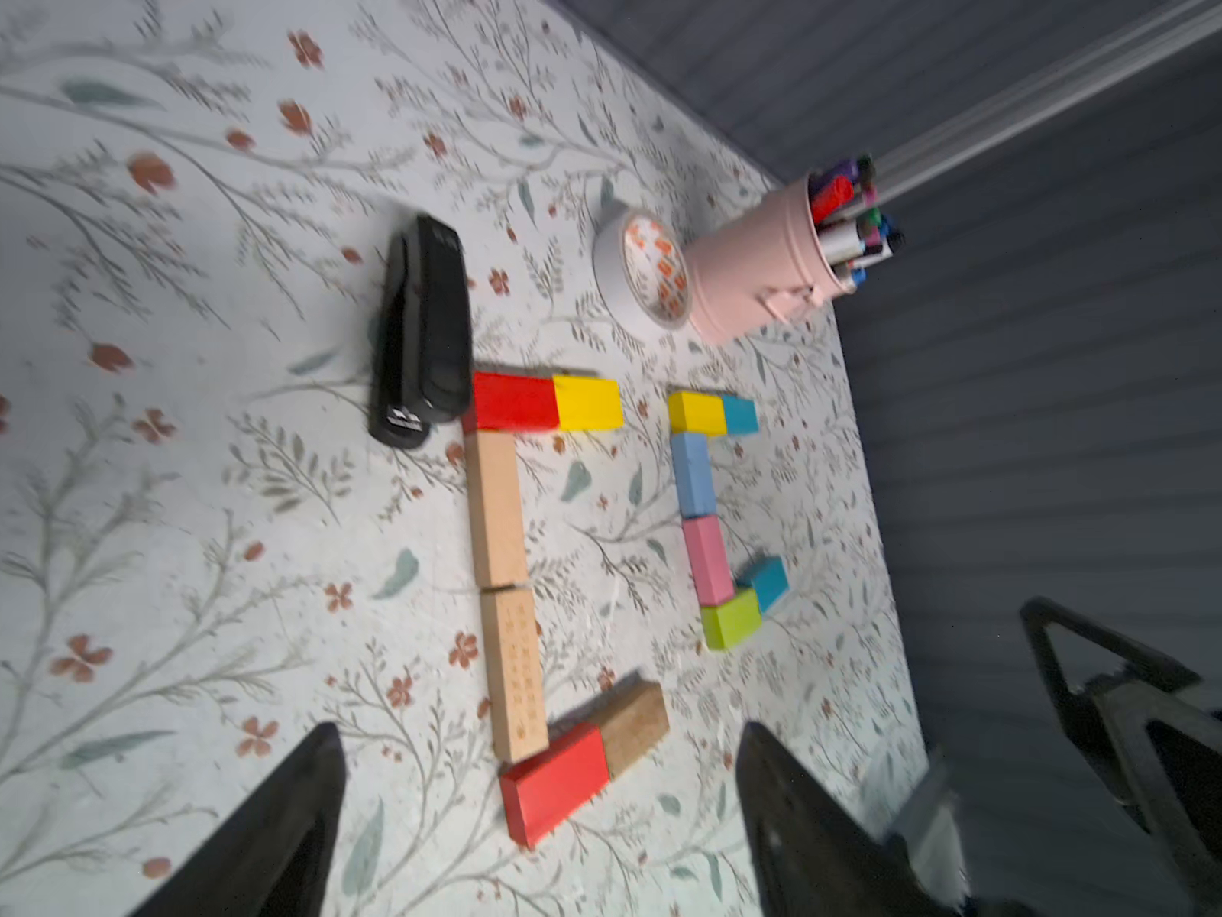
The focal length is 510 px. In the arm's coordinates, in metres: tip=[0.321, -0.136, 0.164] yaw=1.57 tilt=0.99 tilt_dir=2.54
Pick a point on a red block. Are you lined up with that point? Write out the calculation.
Red block: at (551, 785)
Where the gripper would land, going straight down: (293, 683)
Gap right in the image ~ 0.125 m
Gap up in the image ~ -0.052 m
Image right, in the arm's axes = (cos(yaw), sin(yaw)) = (cos(1.57), sin(1.57)) = (0.001, 1.000)
Image up, in the arm's axes = (-sin(yaw), cos(yaw)) = (-1.000, 0.001)
Move = gap right * image right + gap up * image up = 0.125 * (0.001, 1.000) + (-0.052) * (-1.000, 0.001) = (0.052, 0.125) m
Goal = tip + move = (0.321, -0.136) + (0.052, 0.125) = (0.373, -0.011) m
Distance to move = sqrt(0.052**2 + 0.125**2) = 0.135 m
Lined up (within 0.02 m)? 0.135 >= 0.02, so no
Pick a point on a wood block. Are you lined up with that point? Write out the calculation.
Wood block: at (511, 635)
Where the gripper would land, going straight down: (293, 683)
Gap right in the image ~ 0.098 m
Gap up in the image ~ 0.016 m
Image right, in the arm's axes = (cos(yaw), sin(yaw)) = (cos(1.57), sin(1.57)) = (0.001, 1.000)
Image up, in the arm's axes = (-sin(yaw), cos(yaw)) = (-1.000, 0.001)
Move = gap right * image right + gap up * image up = 0.098 * (0.001, 1.000) + 0.016 * (-1.000, 0.001) = (-0.016, 0.098) m
Goal = tip + move = (0.321, -0.136) + (-0.016, 0.098) = (0.305, -0.038) m
Distance to move = sqrt((-0.016)**2 + 0.098**2) = 0.099 m
Lined up (within 0.02 m)? 0.099 >= 0.02, so no
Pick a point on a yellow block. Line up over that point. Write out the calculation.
Yellow block: at (587, 399)
Where the gripper would land, going straight down: (293, 683)
Gap right in the image ~ 0.152 m
Gap up in the image ~ 0.147 m
Image right, in the arm's axes = (cos(yaw), sin(yaw)) = (cos(1.57), sin(1.57)) = (0.001, 1.000)
Image up, in the arm's axes = (-sin(yaw), cos(yaw)) = (-1.000, 0.001)
Move = gap right * image right + gap up * image up = 0.152 * (0.001, 1.000) + 0.147 * (-1.000, 0.001) = (-0.147, 0.152) m
Goal = tip + move = (0.321, -0.136) + (-0.147, 0.152) = (0.174, 0.016) m
Distance to move = sqrt((-0.147)**2 + 0.152**2) = 0.211 m
Lined up already (within 0.02 m)? 0.211 >= 0.02, so no
